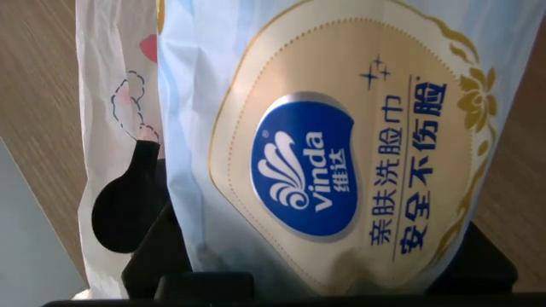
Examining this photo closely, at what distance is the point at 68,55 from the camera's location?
0.299m

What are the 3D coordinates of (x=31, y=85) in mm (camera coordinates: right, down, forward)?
(-256, -72, 294)

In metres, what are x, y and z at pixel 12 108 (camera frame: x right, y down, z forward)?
(-0.272, -0.046, 0.289)

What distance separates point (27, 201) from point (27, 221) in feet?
0.061

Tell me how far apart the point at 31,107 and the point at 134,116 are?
0.152 metres

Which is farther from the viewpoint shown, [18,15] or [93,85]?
[18,15]

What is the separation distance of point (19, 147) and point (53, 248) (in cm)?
11.0

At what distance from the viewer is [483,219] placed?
0.228 meters

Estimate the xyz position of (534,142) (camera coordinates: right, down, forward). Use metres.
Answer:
(0.229, -0.009, 0.242)

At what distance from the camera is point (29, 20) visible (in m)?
0.316

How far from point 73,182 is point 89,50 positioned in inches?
5.07

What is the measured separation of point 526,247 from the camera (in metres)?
0.220

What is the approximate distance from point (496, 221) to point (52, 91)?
43.7 cm

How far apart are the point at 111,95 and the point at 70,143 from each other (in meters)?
0.100

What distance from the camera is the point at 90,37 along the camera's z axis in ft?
0.694

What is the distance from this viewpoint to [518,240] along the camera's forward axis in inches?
8.74

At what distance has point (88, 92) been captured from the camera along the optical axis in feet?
0.681

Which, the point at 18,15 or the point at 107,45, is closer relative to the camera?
the point at 107,45

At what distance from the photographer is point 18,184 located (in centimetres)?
26.8

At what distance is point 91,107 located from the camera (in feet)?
0.680
